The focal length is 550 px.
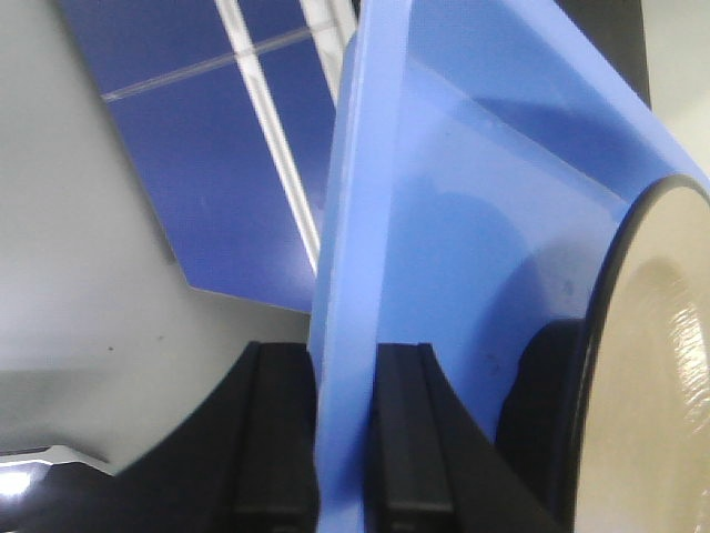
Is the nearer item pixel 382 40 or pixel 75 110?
pixel 382 40

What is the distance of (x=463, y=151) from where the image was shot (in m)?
0.217

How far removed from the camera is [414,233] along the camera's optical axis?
0.636 ft

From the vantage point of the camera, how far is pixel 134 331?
110.9 cm

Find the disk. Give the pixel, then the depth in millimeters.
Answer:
(655,379), 234 millimeters

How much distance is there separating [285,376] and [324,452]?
1.6 cm

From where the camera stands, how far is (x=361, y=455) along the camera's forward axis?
0.105 m

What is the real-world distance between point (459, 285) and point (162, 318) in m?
1.044

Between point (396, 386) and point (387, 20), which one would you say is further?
point (387, 20)

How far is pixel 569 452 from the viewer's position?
13.5cm

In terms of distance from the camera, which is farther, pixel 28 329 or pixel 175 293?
pixel 175 293

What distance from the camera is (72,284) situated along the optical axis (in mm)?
1024

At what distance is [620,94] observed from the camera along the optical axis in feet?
0.765

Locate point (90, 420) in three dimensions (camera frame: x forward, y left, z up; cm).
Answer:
(105.0, 47.6, -33.4)

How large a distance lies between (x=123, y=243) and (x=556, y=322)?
0.997m

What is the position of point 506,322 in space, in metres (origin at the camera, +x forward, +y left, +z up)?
(0.226, -0.068, -0.032)

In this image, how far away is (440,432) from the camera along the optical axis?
0.085 meters

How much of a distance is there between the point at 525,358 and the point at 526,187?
2.96 inches
